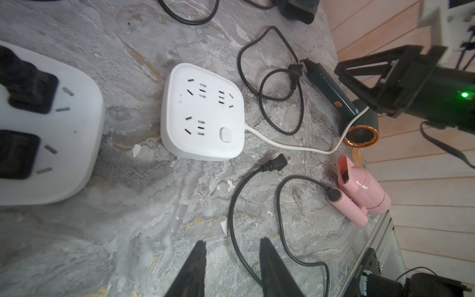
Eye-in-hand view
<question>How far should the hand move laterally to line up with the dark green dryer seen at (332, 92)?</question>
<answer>Maybe 231 mm right.</answer>
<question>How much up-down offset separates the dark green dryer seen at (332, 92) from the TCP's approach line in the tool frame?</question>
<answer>Move 29 mm up.</answer>
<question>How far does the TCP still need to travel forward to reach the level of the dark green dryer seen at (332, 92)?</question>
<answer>I'd say 343 mm.</answer>
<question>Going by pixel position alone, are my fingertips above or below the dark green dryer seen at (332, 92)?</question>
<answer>In the picture, the fingertips are below the dark green dryer seen at (332, 92).</answer>
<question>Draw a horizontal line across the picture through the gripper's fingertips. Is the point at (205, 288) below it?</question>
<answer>Yes.</answer>
